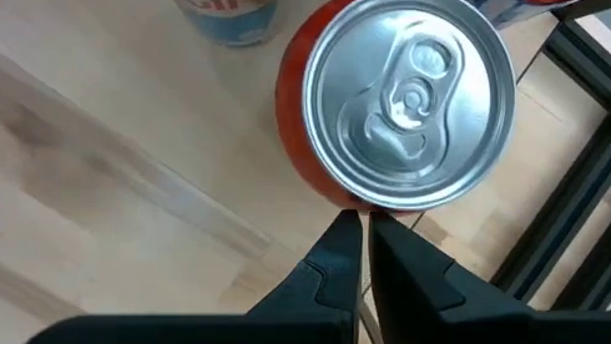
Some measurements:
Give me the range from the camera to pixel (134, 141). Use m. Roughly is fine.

0.21

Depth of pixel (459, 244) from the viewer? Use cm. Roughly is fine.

28

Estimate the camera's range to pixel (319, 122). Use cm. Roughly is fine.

10

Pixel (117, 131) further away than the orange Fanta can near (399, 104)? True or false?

true

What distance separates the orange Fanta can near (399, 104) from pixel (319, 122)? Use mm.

20

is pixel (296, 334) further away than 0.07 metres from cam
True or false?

false

